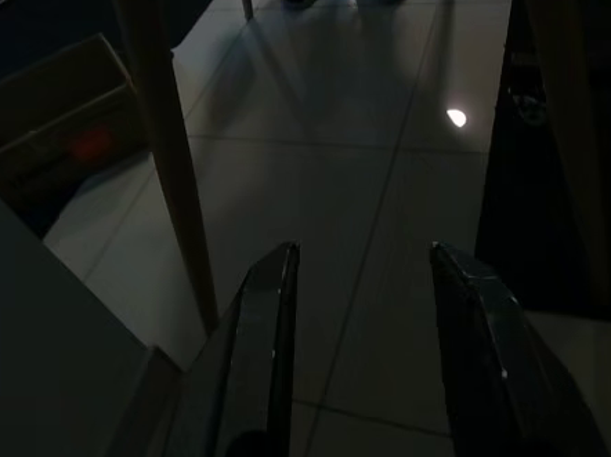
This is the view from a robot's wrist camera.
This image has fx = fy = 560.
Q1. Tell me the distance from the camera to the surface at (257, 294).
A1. roughly 4 in

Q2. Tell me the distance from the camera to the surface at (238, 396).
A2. roughly 3 in

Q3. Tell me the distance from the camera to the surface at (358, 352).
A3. roughly 35 in

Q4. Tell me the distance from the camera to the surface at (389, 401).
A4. roughly 33 in

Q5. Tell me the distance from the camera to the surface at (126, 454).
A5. roughly 34 in

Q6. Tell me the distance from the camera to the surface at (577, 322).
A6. roughly 33 in

